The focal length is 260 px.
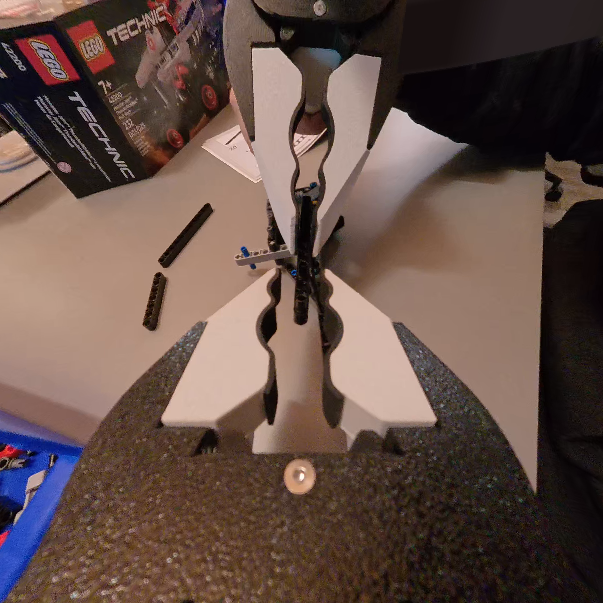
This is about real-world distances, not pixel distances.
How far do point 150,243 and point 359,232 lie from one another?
0.698 feet

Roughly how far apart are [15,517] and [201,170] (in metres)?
0.34

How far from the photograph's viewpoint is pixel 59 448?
0.363 ft

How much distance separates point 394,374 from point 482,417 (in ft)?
0.07

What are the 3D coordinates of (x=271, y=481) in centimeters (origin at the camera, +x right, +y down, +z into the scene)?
(-0.6, 3.4, 5.0)

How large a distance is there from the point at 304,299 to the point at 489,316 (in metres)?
0.15

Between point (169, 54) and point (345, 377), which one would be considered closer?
point (345, 377)

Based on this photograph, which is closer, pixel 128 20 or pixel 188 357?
pixel 188 357

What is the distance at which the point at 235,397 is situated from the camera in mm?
69

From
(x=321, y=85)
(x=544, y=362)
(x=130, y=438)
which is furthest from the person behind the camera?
(x=544, y=362)

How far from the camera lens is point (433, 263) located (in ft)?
0.74

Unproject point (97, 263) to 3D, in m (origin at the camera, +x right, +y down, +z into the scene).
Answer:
(-0.203, -0.037, 0.256)

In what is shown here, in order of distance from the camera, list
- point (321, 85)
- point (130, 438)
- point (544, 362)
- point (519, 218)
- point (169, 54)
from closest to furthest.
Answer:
point (130, 438)
point (321, 85)
point (544, 362)
point (519, 218)
point (169, 54)

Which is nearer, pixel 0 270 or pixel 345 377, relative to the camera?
pixel 345 377

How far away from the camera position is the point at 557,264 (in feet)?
0.76

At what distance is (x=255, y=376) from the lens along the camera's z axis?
75mm

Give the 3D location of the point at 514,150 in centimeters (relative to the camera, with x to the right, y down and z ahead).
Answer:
(23.4, -16.6, 28.3)

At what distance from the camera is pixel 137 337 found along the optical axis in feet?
0.69

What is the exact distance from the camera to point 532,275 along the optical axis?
0.689ft

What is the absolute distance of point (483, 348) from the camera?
18.3 centimetres

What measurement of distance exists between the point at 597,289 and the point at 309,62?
10.34 inches

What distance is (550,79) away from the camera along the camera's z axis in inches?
8.77

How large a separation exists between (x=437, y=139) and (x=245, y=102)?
291 millimetres
